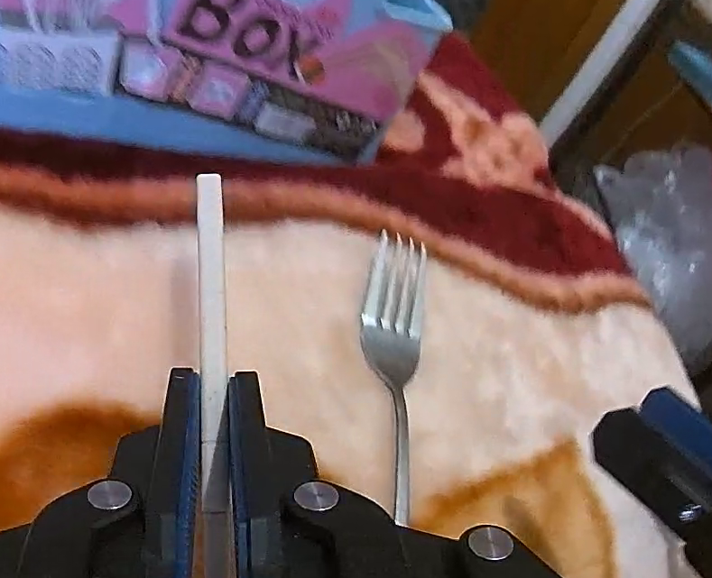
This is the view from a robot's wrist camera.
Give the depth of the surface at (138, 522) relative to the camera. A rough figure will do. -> 7cm
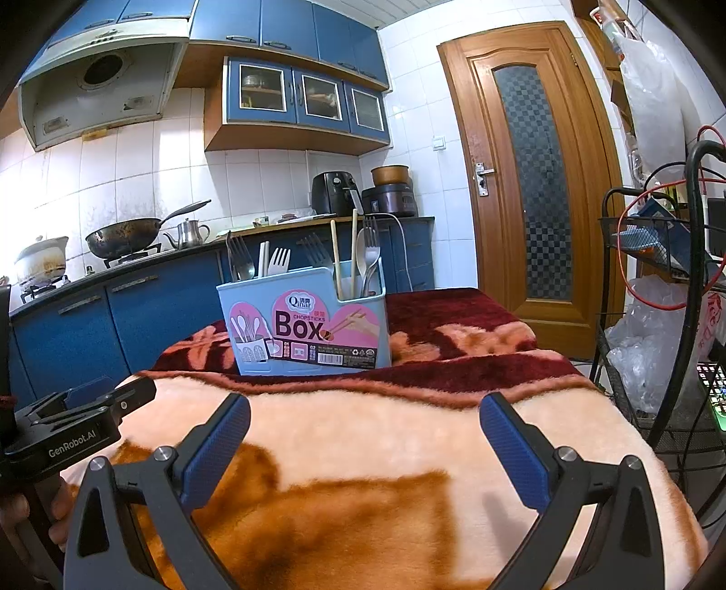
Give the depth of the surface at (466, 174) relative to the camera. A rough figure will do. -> 133cm
